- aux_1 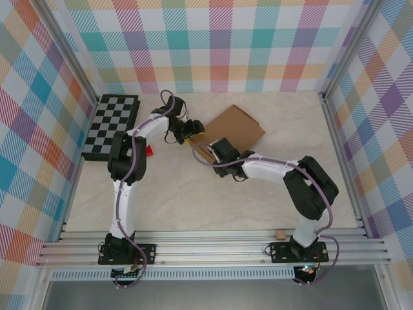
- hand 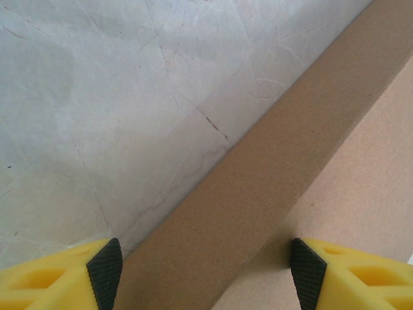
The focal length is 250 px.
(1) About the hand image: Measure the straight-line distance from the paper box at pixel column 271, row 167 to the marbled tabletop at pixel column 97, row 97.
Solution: 0.070 m
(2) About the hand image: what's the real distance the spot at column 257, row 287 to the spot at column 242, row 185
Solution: 0.037 m
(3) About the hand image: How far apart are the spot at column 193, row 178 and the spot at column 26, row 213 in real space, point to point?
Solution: 0.067 m
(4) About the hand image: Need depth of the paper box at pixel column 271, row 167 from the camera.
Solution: 0.101 m
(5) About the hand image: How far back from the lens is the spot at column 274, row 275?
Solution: 0.090 m
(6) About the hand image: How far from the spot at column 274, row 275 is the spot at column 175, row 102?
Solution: 0.076 m
